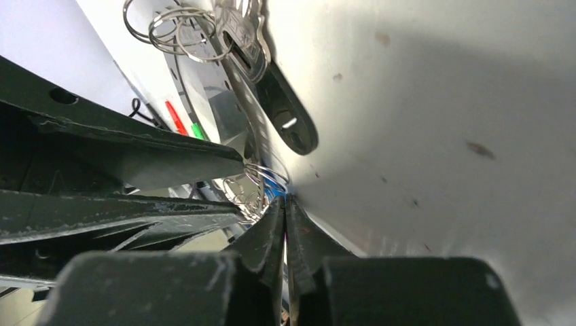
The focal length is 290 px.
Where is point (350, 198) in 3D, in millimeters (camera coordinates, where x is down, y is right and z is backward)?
(11, 21, -101)

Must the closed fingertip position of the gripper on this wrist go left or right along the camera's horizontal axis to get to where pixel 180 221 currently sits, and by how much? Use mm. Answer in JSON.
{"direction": "left", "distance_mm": 43}

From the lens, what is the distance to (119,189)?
0.152 meters

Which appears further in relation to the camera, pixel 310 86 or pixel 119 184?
pixel 119 184

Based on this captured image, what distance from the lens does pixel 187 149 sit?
12.8cm

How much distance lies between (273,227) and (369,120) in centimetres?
4.9

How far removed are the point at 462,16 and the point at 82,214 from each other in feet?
0.392

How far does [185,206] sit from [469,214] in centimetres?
9.8

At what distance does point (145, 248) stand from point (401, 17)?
0.475 ft

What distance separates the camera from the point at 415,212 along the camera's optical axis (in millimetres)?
76

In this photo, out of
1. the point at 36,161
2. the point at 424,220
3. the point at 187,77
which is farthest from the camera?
the point at 187,77

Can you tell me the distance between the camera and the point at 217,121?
0.173m

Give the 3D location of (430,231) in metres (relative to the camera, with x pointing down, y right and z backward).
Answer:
(0.017, 0.036, -0.075)

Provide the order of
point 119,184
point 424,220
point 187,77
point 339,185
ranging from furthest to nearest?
point 187,77, point 119,184, point 339,185, point 424,220

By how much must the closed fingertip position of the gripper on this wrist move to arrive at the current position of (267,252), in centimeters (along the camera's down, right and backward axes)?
(0.5, -0.4, 7.2)

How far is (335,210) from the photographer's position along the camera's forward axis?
0.117 meters

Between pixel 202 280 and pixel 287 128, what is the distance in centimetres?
7.6

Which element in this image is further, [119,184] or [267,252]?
[119,184]

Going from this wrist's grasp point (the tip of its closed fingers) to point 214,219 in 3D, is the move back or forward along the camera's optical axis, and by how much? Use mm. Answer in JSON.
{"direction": "back", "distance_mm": 24}

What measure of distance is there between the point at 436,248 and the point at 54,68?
2.595 ft

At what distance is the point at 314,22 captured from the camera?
6.5 centimetres

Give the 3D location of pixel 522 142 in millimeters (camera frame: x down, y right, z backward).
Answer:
(-3, 35, -44)

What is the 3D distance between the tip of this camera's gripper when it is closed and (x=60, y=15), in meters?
0.695

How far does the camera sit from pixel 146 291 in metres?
0.031

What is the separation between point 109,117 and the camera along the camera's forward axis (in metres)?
0.118

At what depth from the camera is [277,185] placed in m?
0.153

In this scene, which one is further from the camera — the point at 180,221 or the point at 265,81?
the point at 180,221
